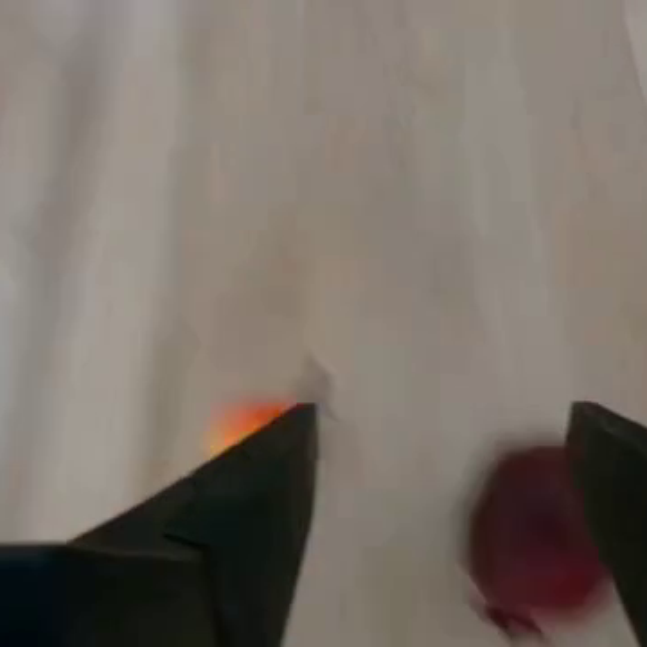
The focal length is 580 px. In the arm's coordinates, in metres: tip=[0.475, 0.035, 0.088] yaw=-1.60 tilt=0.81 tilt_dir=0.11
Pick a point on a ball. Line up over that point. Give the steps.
Ball: at (534, 532)
Going straight down, the gripper lands at: (455, 496)
Offset right in the picture: about 0.023 m
Offset up in the picture: about -0.011 m
Picture right, in the arm's axes = (cos(yaw), sin(yaw)) = (cos(-1.60), sin(-1.60)) = (-0.029, -1.000)
Picture up, in the arm's axes = (-sin(yaw), cos(yaw)) = (1.000, -0.029)
Move = offset right * picture right + offset up * picture up = 0.023 * (-0.029, -1.000) + (-0.011) * (1.000, -0.029) = (-0.012, -0.023) m
Goal = tip + move = (0.475, 0.035) + (-0.012, -0.023) = (0.463, 0.012) m
Distance to move = sqrt((-0.012)^2 + (-0.023)^2) = 0.026 m
Lined up already (within 0.02 m)? 0.026 >= 0.02, so no
